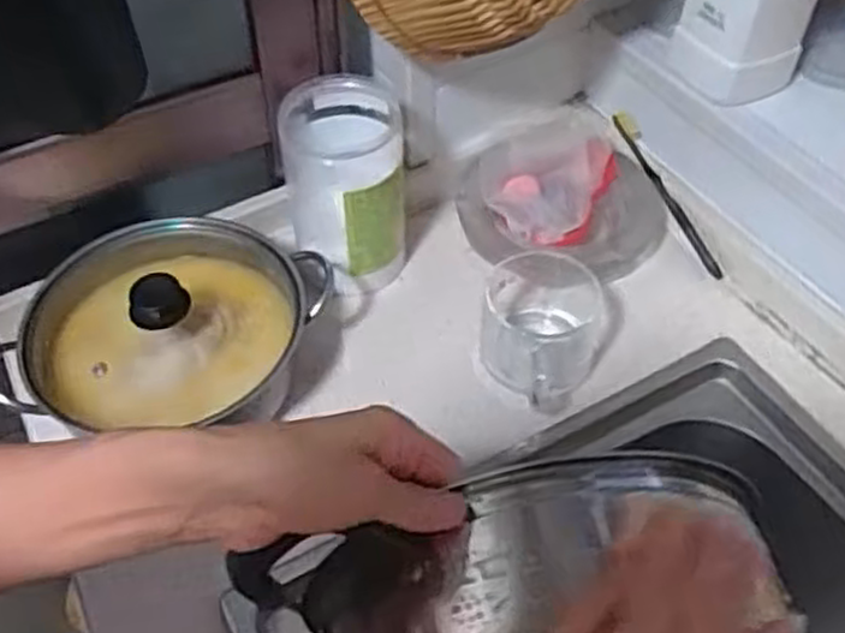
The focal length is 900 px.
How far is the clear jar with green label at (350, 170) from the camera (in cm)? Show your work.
Edges: (349, 75), (361, 289)
Real size: about 18.4 cm
Size in the image = sqrt((361 - 349)^2 + (289 - 75)^2) = 214 px
Depth = focal length * real size / size in the image = 900 * 18.4 / 214 = 77.4 cm
